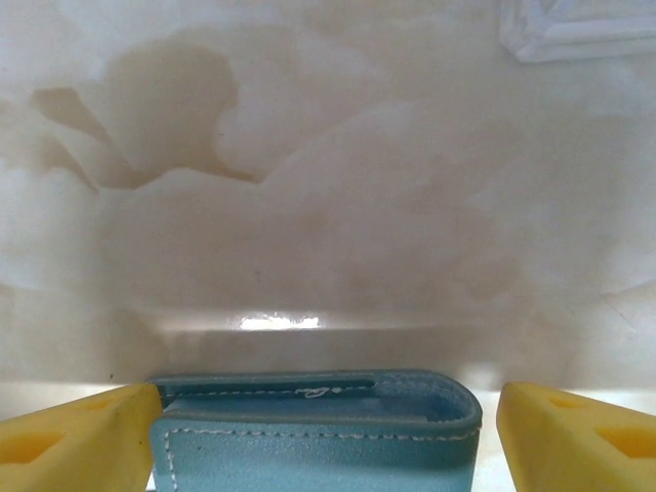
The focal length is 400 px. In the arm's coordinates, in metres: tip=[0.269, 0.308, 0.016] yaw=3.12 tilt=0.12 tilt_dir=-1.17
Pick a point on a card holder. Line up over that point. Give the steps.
Card holder: pixel (383, 431)
Where the gripper would land: (330, 402)
Gap right in the image: about 0.012 m
Gap up in the image: about 0.003 m
Image right, in the arm's axes = (cos(yaw), sin(yaw)) = (cos(3.12), sin(3.12)) = (-1.000, 0.022)
Image up, in the arm's axes = (-sin(yaw), cos(yaw)) = (-0.022, -1.000)
Move = gap right * image right + gap up * image up = 0.012 * (-1.000, 0.022) + 0.003 * (-0.022, -1.000) = (-0.012, -0.003) m
New position = tip + move = (0.269, 0.308) + (-0.012, -0.003) = (0.257, 0.305) m
Length of the move = sqrt((-0.012)^2 + (-0.003)^2) = 0.012 m
Lined up before the move (within 0.02 m)? 0.012 < 0.02, so yes
